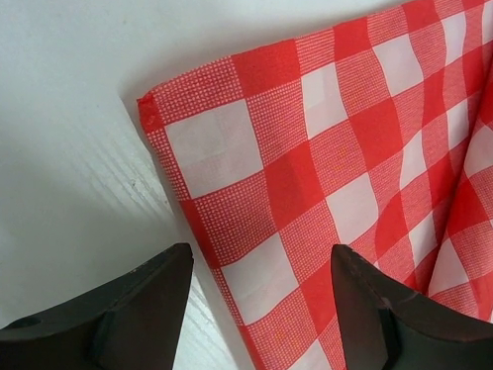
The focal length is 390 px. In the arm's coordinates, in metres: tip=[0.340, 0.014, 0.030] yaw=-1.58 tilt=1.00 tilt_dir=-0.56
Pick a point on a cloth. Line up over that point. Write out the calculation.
Cloth: pixel (357, 136)
Where the gripper would land: (250, 248)
Offset right in the image ≈ 0.071 m
Offset up in the image ≈ 0.050 m
Image right, in the arm's axes = (cos(yaw), sin(yaw)) = (cos(-1.58), sin(-1.58)) = (-0.009, -1.000)
Image up, in the arm's axes = (-sin(yaw), cos(yaw)) = (1.000, -0.009)
Move = offset right · image right + offset up · image up = 0.071 · (-0.009, -1.000) + 0.050 · (1.000, -0.009) = (0.049, -0.071) m
Goal = tip + move = (0.340, 0.014) + (0.049, -0.071) = (0.389, -0.057) m
Length of the move = √(0.049² + (-0.071)²) = 0.086 m
Lined up already (within 0.02 m)? 0.086 ≥ 0.02, so no
